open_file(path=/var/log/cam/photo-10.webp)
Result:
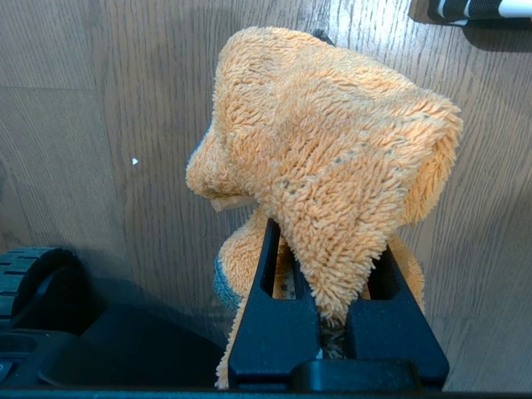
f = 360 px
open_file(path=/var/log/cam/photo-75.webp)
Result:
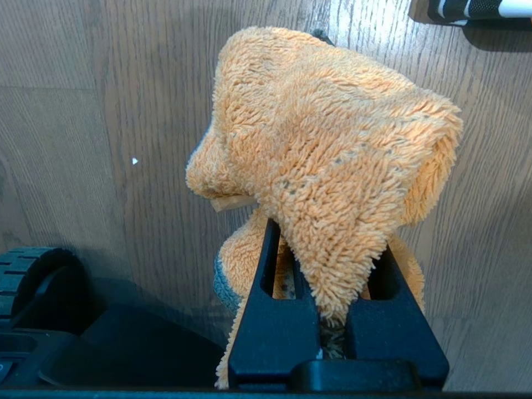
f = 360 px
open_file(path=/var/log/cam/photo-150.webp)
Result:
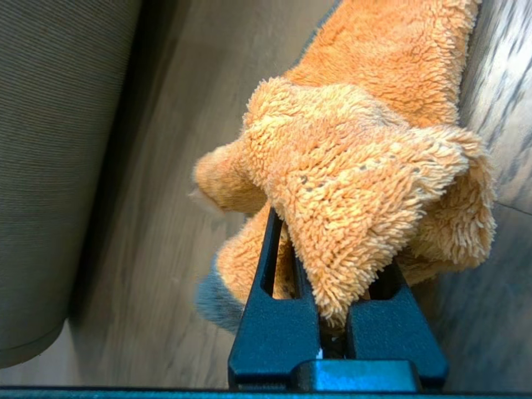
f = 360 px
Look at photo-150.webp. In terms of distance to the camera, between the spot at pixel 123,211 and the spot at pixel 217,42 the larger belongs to the spot at pixel 123,211.
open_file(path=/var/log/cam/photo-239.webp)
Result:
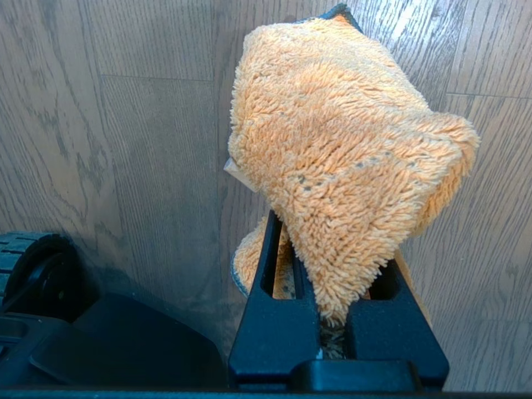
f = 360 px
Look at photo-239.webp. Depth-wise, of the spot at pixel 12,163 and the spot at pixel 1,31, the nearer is the spot at pixel 1,31.
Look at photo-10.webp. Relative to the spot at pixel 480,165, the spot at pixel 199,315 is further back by 4.9 inches.
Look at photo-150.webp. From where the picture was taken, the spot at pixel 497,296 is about 4.0 inches away.
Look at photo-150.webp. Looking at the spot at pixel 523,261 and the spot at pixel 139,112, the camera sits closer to the spot at pixel 523,261.
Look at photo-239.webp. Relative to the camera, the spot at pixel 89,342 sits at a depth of 14.7 inches.
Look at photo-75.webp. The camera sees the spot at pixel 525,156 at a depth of 15.5 inches.
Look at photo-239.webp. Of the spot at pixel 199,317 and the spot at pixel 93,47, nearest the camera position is the spot at pixel 93,47.
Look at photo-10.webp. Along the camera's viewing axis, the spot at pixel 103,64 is 15.6 inches out.
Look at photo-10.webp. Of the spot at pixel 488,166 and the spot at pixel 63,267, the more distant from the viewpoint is the spot at pixel 63,267.
